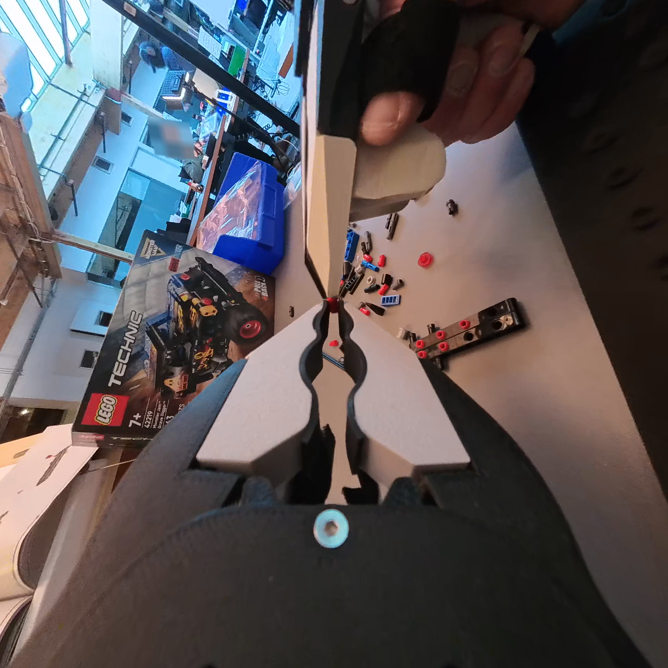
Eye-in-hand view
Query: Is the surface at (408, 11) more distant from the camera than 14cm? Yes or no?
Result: No.
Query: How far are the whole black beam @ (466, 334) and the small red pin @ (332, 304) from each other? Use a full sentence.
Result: Between the whole black beam @ (466, 334) and the small red pin @ (332, 304), the distance is 8.5cm.
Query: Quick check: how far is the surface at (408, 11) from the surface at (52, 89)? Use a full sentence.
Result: Going straight from the surface at (408, 11) to the surface at (52, 89) covers 815.9cm.
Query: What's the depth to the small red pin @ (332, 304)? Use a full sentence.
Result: The picture puts the small red pin @ (332, 304) at a depth of 13.4cm.
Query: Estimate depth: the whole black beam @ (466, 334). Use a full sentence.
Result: The whole black beam @ (466, 334) is at a depth of 16.5cm.
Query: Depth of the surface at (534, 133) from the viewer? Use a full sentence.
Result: The surface at (534, 133) sits 15.0cm from the camera.
